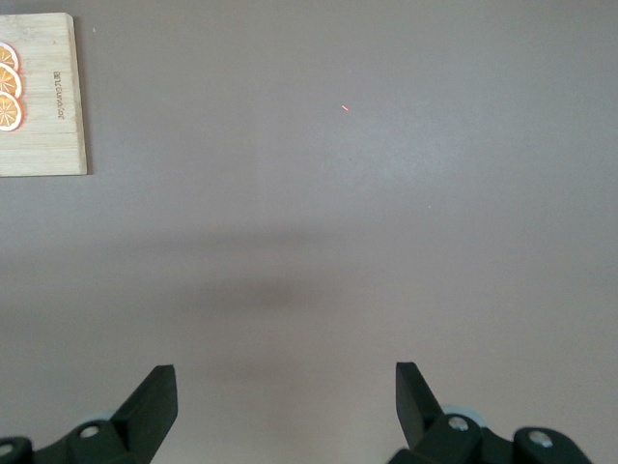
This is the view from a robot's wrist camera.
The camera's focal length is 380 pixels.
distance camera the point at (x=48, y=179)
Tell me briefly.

About 23.6 inches.

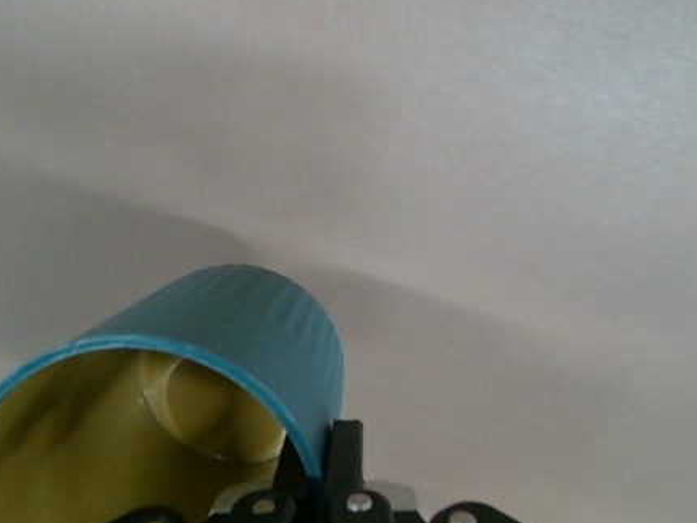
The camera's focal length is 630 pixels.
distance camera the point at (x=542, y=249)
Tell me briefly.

About 10.5 inches.

